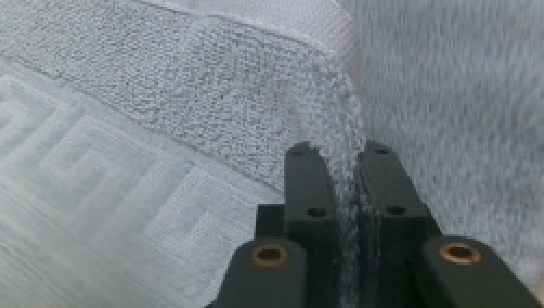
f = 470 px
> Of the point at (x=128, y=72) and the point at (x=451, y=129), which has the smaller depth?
point at (x=451, y=129)
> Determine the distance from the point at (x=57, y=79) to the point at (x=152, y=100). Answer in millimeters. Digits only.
46
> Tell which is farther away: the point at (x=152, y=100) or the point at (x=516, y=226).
point at (x=152, y=100)
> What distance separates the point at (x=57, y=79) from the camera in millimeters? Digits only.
178
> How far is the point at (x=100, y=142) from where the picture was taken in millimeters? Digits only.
162
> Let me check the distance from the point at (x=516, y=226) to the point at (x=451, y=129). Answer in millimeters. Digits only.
27
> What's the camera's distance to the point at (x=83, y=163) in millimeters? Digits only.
158
